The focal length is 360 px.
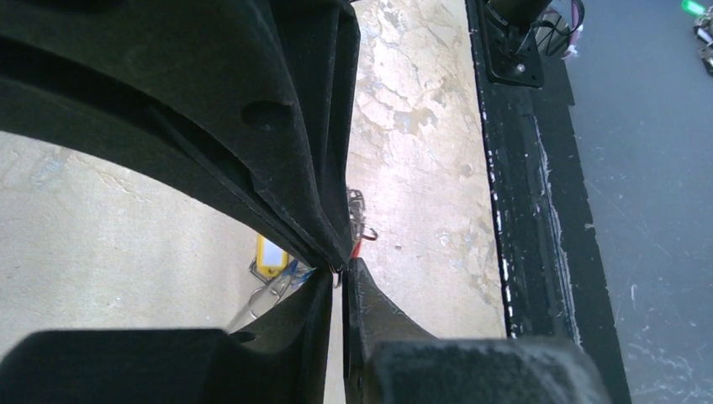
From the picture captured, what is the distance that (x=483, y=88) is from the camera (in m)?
0.391

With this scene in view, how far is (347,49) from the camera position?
0.108 m

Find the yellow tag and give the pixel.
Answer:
(271,253)

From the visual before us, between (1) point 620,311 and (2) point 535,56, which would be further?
(2) point 535,56

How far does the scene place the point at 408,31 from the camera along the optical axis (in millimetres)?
389

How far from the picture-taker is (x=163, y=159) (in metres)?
0.067

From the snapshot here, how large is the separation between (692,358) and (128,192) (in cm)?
51.9

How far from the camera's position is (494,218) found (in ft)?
1.119

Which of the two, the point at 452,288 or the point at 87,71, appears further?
the point at 452,288

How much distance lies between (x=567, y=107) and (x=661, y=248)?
7.17 inches

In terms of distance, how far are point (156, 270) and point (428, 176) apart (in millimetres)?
233

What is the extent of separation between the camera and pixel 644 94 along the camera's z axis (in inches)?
18.09

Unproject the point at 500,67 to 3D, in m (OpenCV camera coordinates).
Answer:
(0.153, -0.152, 0.398)

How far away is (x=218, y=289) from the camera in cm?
25.4

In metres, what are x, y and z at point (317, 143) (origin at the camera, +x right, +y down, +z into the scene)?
(-0.011, -0.015, 0.090)

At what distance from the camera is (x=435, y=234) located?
0.319 metres

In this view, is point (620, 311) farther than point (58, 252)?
Yes

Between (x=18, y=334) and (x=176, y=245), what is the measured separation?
0.098m
